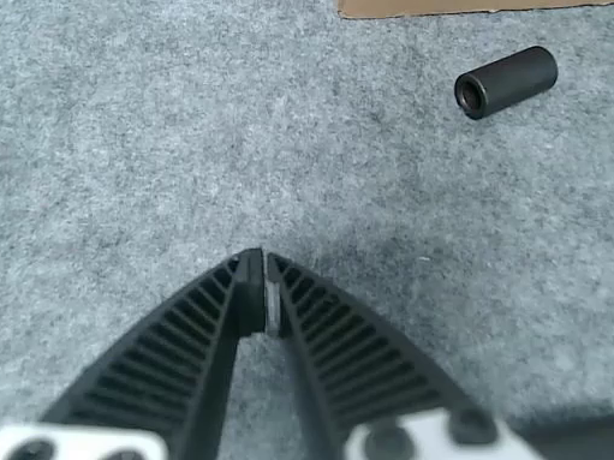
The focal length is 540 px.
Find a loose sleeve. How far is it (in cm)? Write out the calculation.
Position in the image: (506, 82)
Edges: (498, 61), (515, 103)
Apparent size = √((515 - 498)² + (103 - 61)²) = 45 px
True size ≈ 1.7 cm
Distance = focal length × true size / apparent size = 540 × 1.7 / 45 = 20.4 cm
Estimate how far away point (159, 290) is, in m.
0.171
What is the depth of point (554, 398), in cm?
16.8
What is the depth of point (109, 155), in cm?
18.9
